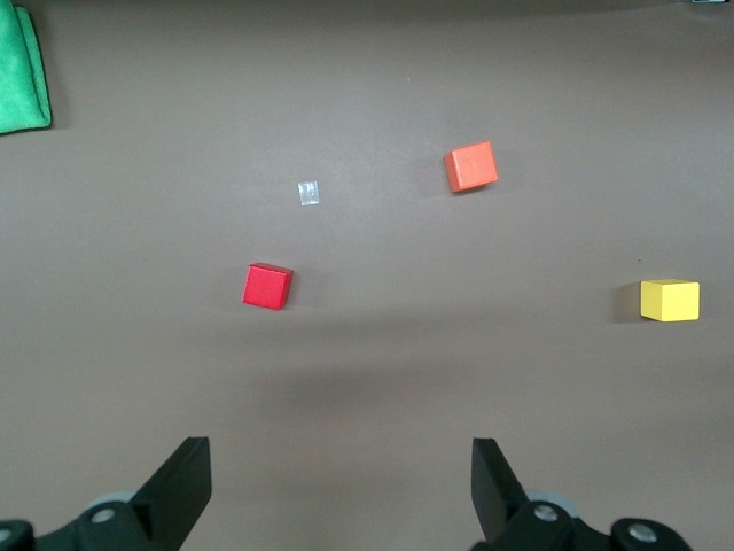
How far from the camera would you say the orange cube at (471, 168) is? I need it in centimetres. Around 54.4 centimetres.
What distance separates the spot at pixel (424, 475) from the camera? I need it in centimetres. It's roughly 63.6 centimetres from the lens.
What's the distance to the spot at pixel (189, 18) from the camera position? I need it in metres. Around 0.561 metres.
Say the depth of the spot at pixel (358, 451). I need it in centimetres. Close to 62.8 centimetres.
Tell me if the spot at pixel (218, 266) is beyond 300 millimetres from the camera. Yes.
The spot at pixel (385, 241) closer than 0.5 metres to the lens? No.
